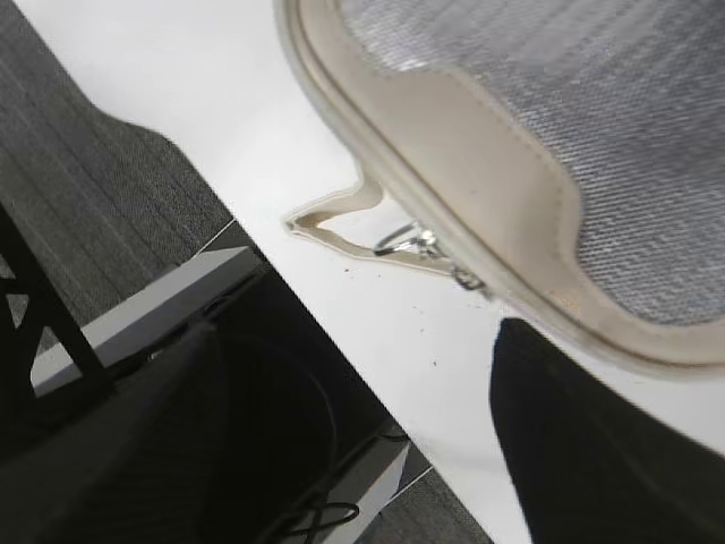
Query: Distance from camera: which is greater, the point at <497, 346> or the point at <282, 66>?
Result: point at <282, 66>
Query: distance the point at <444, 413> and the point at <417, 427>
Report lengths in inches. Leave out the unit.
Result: 0.7
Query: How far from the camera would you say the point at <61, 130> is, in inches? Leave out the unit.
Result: 47.2
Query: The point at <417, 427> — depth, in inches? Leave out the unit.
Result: 11.8
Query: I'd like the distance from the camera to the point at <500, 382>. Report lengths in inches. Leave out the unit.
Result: 4.5
